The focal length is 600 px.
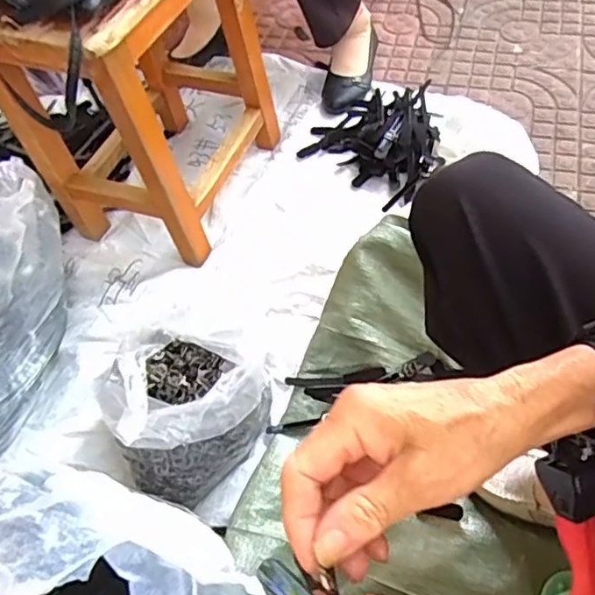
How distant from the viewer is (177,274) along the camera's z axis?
3.007ft

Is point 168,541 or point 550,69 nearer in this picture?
point 168,541

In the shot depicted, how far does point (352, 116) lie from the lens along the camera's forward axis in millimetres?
1025

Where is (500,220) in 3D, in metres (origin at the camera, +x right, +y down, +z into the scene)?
(0.140, -0.053, 0.398)

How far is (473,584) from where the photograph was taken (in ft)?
2.04

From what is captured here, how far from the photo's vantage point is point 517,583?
2.033 feet

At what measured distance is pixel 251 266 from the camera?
887 millimetres

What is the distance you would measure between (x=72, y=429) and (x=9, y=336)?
5.56 inches

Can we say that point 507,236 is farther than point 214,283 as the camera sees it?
No

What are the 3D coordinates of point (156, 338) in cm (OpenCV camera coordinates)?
(-17.5, 5.1, 76.6)

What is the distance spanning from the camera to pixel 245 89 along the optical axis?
3.184 feet

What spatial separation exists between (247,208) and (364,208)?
189 mm

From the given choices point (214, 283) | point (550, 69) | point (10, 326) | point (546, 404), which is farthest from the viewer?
point (550, 69)

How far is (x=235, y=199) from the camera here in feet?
3.26

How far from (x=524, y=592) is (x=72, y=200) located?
0.79 meters

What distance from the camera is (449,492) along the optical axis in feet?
0.81

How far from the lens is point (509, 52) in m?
1.13

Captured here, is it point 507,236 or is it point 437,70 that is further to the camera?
point 437,70

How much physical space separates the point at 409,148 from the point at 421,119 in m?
0.07

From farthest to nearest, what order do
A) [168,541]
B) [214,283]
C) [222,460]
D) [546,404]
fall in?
[214,283] > [222,460] > [168,541] > [546,404]

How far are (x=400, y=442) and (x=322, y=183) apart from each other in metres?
0.77

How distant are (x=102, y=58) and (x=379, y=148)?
46.3 cm

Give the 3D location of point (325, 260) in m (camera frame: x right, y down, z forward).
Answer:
(0.043, -0.055, 0.879)
